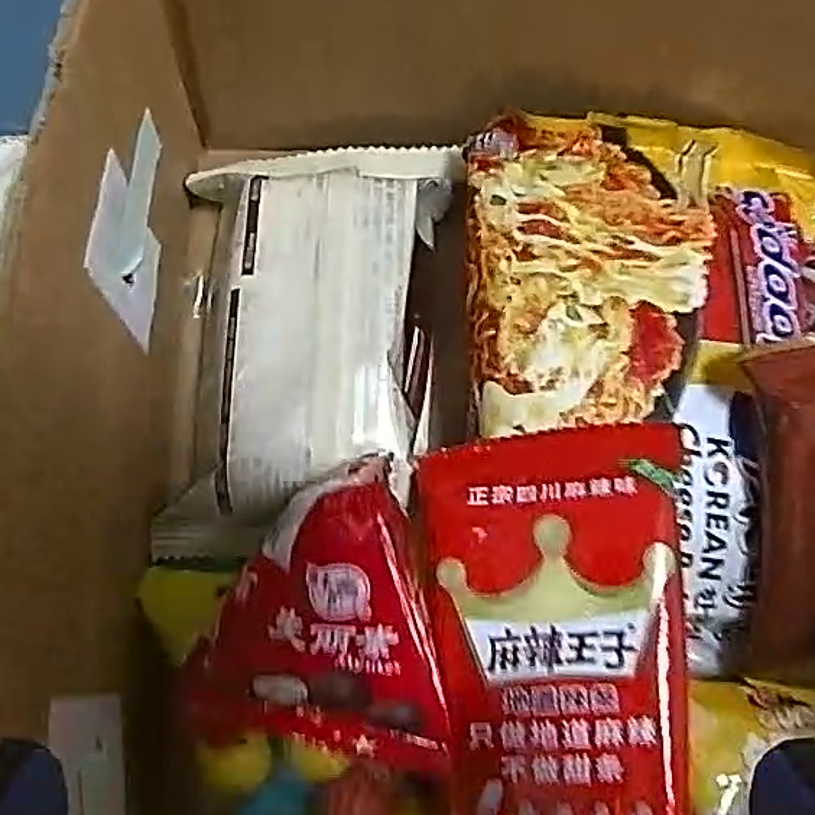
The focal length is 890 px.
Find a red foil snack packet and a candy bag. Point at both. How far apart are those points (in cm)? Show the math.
Red foil snack packet: at (554, 536), depth: about 17.9 cm
Candy bag: at (312, 700), depth: about 16.2 cm
Gap across the image: about 5.6 cm
Depth gap = 17.9 - 16.2 = 1.7 cm
Total distance = sqrt(gap across the image^2 + depth gap^2) = sqrt(5.6^2 + 1.7^2) = 5.9 cm
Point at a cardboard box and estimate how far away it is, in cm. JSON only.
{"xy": [265, 9], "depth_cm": 18.4}
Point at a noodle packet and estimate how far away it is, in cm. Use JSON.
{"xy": [730, 720], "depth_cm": 17.7}
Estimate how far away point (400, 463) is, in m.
0.194
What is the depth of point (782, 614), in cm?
19.1
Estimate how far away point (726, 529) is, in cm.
19.3
